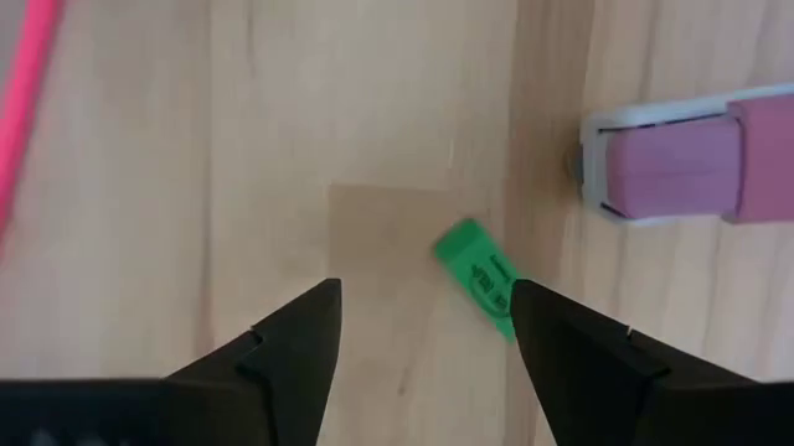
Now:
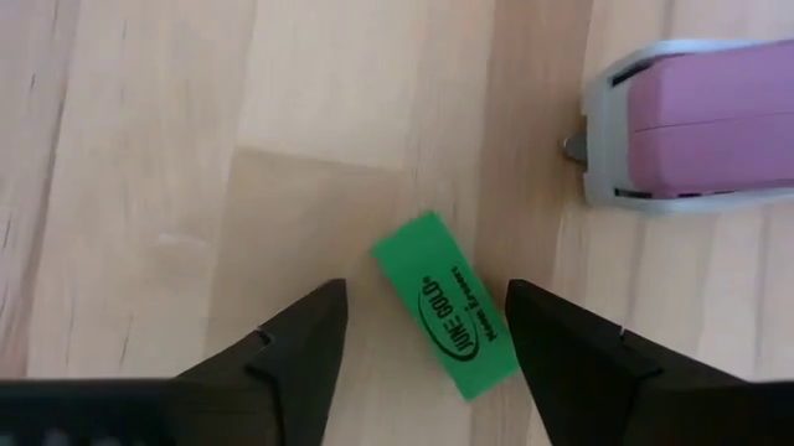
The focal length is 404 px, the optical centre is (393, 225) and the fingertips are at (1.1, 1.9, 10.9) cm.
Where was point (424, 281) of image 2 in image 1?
[473, 268]
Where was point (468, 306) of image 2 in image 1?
[504, 282]
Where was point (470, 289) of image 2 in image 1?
[505, 271]
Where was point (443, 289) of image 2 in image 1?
[486, 272]
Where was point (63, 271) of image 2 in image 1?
[227, 273]
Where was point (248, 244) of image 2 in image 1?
[346, 247]
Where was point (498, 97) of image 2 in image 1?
[518, 129]
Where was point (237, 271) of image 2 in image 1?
[341, 265]
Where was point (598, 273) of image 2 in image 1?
[594, 257]
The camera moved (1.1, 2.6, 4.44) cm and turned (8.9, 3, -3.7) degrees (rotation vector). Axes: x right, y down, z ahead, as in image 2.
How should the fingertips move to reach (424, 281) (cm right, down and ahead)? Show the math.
In image 1: (473, 268)
Lens distortion: small
Corrected for the turn = (473, 268) rotated by (-8.9, -3, 3.7) degrees = (448, 337)
Disparity in y = 337 - 281 = 56 px
Pixels from centre = 337 - 225 = 112 px
Depth = (focal length * move down - pixels from centre * move ahead) / disparity = (404 * 2.6 - 112 * 4.44) / 56 = (1050.4 - 497.28) / 56 = 553.12 / 56 = 9.9 cm
Right of the camera = (x - centre x) * depth / focal length = (424 - 393) * 9.9 / 404 = 0.8 cm
Down from the camera = (y - centre y) * depth / focal length = (281 - 225) * 9.9 / 404 = 1.4 cm
Offset = (right, down, depth) - fingertips = (0.8, 1.4, 9.9) - (1.1, 1.9, 10.9) = (-0.3, -0.5, -1.0) cm
Would closing now pinch that exact spot? yes
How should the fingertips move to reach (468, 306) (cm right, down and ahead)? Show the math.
In image 1: (504, 282)
Lens distortion: small
Corrected for the turn = (504, 282) rotated by (-8.9, -3, 3.7) degrees = (479, 353)
Disparity in y = 353 - 306 = 47 px
Pixels from centre = 353 - 225 = 128 px
Depth = (focal length * move down - pixels from centre * move ahead) / disparity = (404 * 2.6 - 128 * 4.44) / 47 = (1050.4 - 568.32) / 47 = 482.08 / 47 = 10.3 cm
Right of the camera = (x - centre x) * depth / focal length = (468 - 393) * 10.3 / 404 = 1.9 cm
Down from the camera = (y - centre y) * depth / focal length = (306 - 225) * 10.3 / 404 = 2.1 cm
Offset = (right, down, depth) - fingertips = (1.9, 2.1, 10.3) - (1.1, 1.9, 10.9) = (0.8, 0.2, -0.6) cm
Would closing now pinch that exact spot? yes
